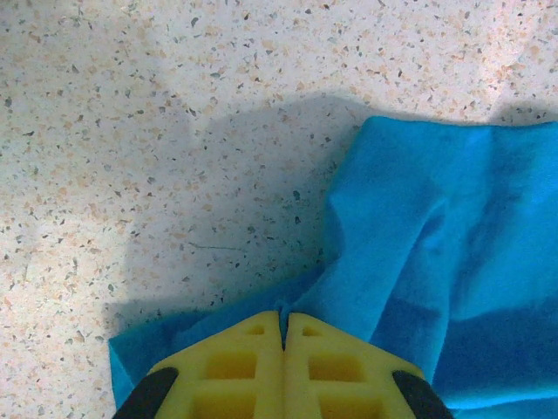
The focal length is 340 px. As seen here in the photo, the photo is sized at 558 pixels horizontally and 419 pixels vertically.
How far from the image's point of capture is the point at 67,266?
0.522 feet

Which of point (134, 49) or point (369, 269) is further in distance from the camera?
point (134, 49)

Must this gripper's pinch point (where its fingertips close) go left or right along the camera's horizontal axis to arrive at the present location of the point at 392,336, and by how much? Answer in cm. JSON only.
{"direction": "right", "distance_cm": 4.6}

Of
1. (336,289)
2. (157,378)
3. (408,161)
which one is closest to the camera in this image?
(157,378)

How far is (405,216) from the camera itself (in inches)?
5.34

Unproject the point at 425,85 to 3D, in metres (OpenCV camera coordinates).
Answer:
(0.068, -0.057, 0.158)

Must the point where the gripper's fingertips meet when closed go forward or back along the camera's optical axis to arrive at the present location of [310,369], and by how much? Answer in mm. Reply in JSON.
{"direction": "back", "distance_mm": 25}

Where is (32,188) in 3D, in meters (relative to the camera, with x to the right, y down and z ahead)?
(-0.114, -0.009, 0.156)

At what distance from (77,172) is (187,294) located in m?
0.077

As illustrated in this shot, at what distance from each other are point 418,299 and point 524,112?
4.09 inches

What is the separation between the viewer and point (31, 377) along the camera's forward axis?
0.535 feet

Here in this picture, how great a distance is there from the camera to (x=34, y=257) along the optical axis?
0.158 m

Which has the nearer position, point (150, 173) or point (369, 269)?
point (369, 269)

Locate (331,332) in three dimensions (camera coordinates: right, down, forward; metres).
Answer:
(0.012, 0.028, 0.078)

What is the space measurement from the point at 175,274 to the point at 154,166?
0.052 meters

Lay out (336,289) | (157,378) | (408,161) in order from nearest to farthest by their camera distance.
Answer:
(157,378), (336,289), (408,161)

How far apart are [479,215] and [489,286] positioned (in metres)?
0.032

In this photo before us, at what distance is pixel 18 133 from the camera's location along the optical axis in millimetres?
154

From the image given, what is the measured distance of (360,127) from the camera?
15.8 cm

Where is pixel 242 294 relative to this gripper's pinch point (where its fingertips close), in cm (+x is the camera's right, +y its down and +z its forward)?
(-1.9, 0.7, 7.0)

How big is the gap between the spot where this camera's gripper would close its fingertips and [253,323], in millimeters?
15

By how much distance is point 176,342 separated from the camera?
153 millimetres

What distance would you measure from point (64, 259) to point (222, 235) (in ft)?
0.248

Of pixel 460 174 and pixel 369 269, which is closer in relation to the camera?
pixel 369 269

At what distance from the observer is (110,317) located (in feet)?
0.531

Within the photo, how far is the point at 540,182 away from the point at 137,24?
0.194 metres

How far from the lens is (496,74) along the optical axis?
15.8 centimetres
